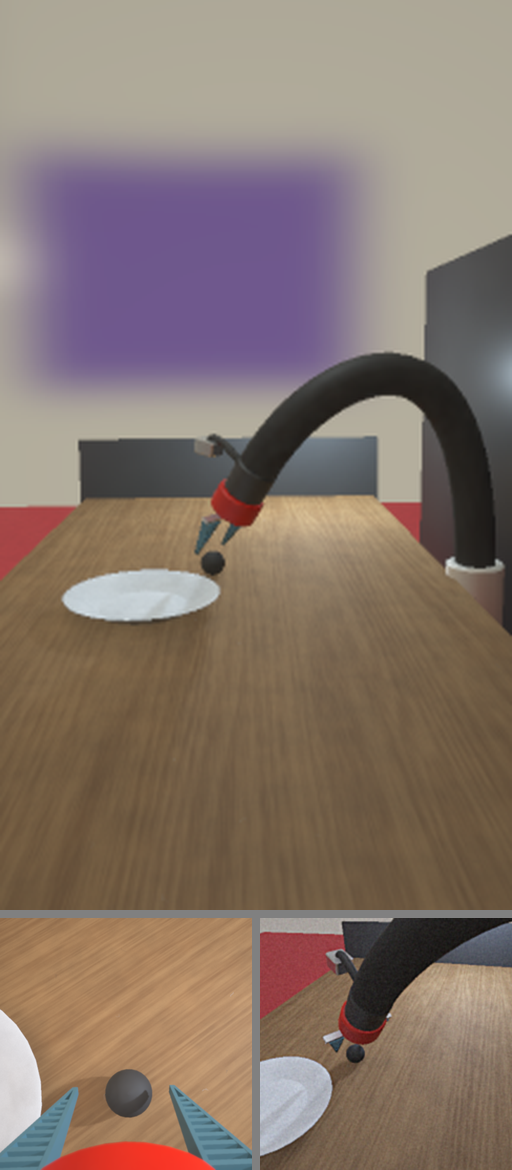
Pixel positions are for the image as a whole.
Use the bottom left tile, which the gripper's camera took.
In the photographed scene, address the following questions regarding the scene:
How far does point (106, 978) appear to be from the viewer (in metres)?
0.215

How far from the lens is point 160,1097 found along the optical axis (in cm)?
19.0

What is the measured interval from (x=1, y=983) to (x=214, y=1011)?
0.224m

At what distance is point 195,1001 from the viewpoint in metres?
0.209

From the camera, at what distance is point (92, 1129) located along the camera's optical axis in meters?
0.184

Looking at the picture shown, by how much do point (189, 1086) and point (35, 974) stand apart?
19.5 centimetres

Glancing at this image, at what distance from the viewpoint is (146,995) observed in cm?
21.1

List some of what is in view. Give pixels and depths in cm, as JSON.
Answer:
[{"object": "ball", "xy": [128, 1093], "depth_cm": 15.2}]

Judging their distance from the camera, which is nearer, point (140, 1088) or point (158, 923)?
point (140, 1088)

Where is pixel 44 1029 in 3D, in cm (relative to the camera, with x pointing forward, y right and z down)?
(20.3, -8.1, -1.4)

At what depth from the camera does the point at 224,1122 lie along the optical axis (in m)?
0.185

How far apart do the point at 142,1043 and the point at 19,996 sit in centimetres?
13.5

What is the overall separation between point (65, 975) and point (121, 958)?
0.204 feet

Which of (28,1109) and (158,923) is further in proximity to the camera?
(158,923)

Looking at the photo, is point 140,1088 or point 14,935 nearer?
point 140,1088

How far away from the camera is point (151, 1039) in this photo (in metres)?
0.201

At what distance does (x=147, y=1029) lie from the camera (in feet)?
0.667

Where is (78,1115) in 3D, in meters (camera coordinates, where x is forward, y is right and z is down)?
(0.187, -0.043, 0.065)
